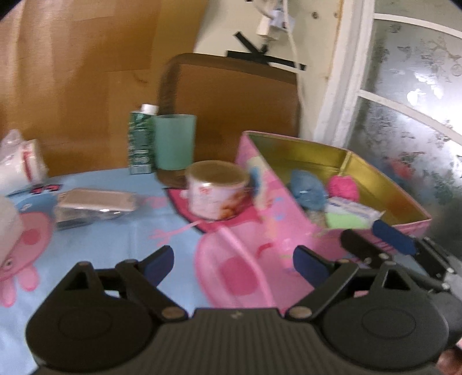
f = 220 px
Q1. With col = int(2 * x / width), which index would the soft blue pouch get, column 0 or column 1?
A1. Column 1

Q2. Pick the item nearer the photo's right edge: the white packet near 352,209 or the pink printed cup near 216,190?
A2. The white packet

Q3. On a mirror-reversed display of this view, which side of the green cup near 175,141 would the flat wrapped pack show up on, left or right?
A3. Right

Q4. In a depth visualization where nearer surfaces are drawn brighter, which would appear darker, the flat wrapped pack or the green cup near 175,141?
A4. The green cup

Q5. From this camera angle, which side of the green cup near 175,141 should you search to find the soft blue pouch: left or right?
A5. Right

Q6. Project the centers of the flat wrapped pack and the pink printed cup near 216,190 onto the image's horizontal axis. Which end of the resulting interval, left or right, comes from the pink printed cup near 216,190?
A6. Right

